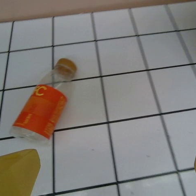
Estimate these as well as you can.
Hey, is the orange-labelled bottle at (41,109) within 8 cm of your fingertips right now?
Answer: nope
